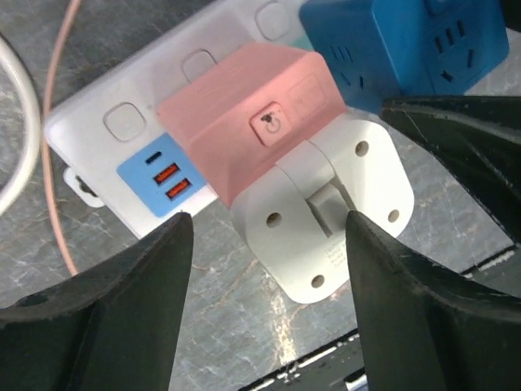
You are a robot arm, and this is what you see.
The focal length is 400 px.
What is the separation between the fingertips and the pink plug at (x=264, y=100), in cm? 4.4cm.
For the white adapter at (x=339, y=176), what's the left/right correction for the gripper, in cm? 2.5cm right.
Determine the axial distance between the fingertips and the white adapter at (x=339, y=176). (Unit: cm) 0.7cm.
